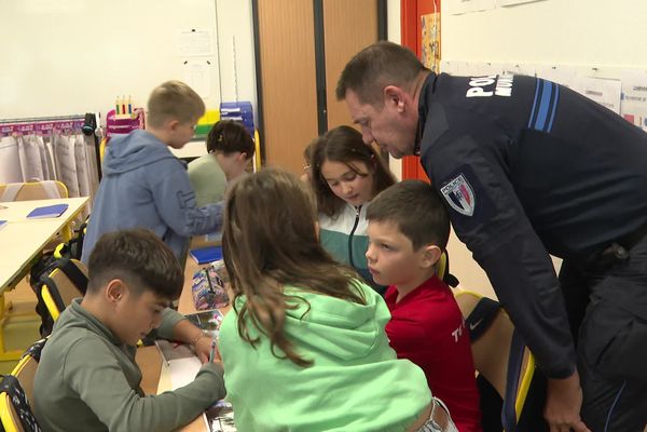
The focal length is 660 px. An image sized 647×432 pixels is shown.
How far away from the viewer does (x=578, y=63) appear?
7.95 ft

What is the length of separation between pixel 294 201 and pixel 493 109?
480 mm

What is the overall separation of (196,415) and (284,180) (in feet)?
1.97

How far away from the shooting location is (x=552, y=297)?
4.28ft

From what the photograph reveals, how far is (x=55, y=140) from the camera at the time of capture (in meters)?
5.66

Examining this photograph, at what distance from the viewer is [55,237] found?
384 cm

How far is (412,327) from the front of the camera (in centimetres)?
151

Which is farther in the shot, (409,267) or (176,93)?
(176,93)

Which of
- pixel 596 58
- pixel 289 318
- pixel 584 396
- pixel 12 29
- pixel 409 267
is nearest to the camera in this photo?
pixel 289 318

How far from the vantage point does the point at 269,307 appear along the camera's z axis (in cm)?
111

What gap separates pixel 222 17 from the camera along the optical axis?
5.78m

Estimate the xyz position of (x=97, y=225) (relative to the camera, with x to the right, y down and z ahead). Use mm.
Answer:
(-890, 36, 2607)

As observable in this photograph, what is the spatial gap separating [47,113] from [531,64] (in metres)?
4.41

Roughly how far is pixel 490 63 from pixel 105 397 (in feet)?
8.12

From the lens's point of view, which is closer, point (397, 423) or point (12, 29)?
point (397, 423)

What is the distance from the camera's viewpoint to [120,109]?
5641 mm

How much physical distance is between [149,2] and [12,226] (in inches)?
112

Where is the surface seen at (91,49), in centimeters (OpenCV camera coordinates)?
(-199, -143, 568)

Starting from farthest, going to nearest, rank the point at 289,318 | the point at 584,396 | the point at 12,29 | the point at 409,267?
the point at 12,29
the point at 409,267
the point at 584,396
the point at 289,318

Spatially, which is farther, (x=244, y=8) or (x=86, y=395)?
(x=244, y=8)

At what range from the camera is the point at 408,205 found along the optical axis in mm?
1629

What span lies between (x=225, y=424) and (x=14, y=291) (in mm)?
3896

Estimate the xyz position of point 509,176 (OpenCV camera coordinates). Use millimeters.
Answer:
(397, -84, 1413)
